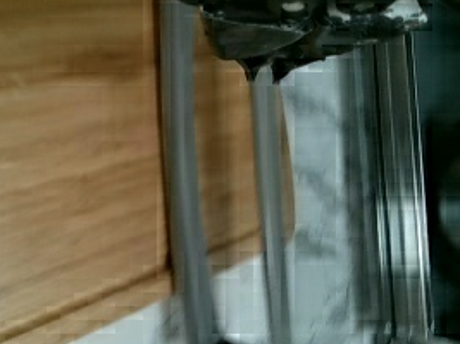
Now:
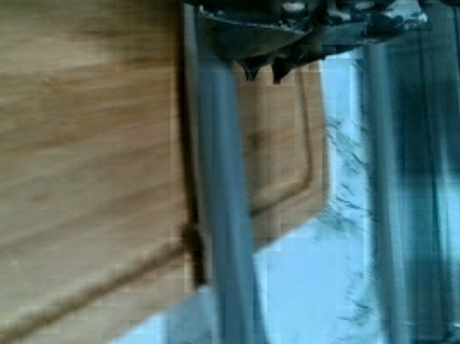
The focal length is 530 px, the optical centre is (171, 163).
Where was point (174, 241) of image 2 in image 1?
[159, 265]
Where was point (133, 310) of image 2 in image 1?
[130, 303]
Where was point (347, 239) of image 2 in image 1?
[324, 263]
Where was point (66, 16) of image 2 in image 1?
[91, 142]
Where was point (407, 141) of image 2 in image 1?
[377, 185]
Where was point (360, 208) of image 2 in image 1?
[339, 239]
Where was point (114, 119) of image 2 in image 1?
[120, 195]
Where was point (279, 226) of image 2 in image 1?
[238, 256]
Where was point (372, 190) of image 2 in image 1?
[350, 221]
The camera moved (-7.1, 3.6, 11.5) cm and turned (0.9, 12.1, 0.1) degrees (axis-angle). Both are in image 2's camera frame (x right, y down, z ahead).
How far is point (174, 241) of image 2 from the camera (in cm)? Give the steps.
Same point in image 1: (159, 265)
Lens distortion: small
Without the rotation = (159, 265) rotated by (-0.9, -12.1, -0.1) degrees = (45, 277)
Disparity in x = 45 - 174 = -129 px
Pixels from centre = 45 - 171 = -126 px
Depth = (focal length * move right - pixels from centre * move ahead) / disparity = (530 * (-7.1) - (-126) * 11.5) / (-129) = (-3763 - (-1449)) / (-129) = -2314 / (-129) = 17.9 cm
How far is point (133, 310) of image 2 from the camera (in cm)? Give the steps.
Same point in image 1: (130, 303)
Lens distortion: small
Without the rotation = (130, 303) rotated by (-0.9, -12.1, -0.1) degrees = (14, 318)
Disparity in x = 14 - 133 = -119 px
Pixels from centre = 14 - 171 = -157 px
Depth = (focal length * move right - pixels from centre * move ahead) / disparity = (530 * (-7.1) - (-157) * 11.5) / (-119) = (-3763 - (-1805.5)) / (-119) = -1957.5 / (-119) = 16.4 cm
